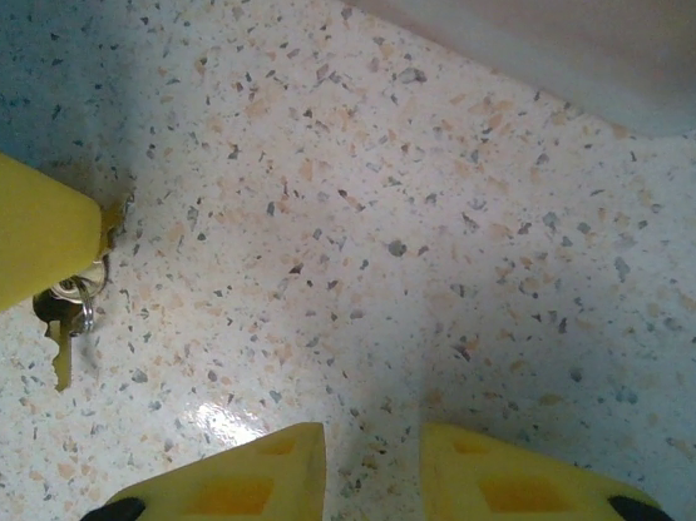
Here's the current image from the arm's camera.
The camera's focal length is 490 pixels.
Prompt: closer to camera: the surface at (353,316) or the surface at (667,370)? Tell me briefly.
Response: Going with the surface at (667,370).

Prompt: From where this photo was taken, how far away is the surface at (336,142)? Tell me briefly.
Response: Its depth is about 108 mm.

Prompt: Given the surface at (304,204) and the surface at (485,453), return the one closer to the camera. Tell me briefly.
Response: The surface at (485,453), I think.

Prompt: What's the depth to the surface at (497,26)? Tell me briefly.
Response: 93 mm or so.

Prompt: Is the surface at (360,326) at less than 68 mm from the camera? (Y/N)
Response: N.

